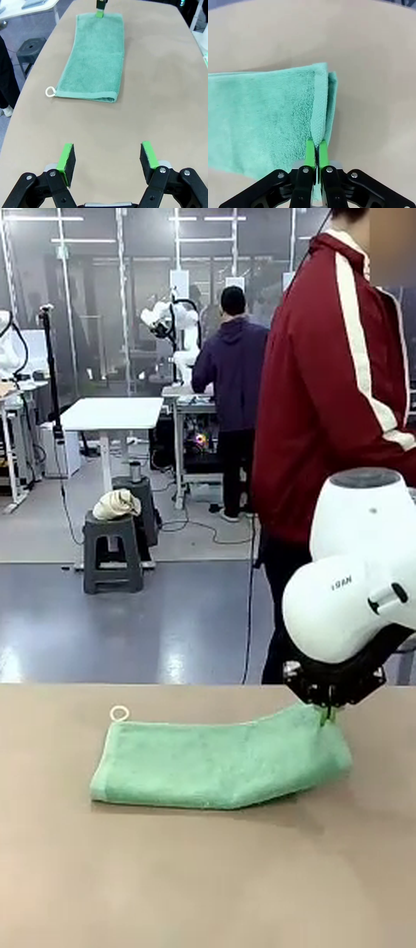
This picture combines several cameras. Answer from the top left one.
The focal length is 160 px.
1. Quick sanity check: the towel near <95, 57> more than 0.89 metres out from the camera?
No
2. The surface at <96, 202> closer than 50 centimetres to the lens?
Yes
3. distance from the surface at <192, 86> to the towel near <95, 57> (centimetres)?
31.3 centimetres
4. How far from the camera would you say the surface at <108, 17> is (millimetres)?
504 millimetres
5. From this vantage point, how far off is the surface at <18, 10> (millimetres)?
805 millimetres
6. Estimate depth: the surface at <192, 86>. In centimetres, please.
41.7 centimetres
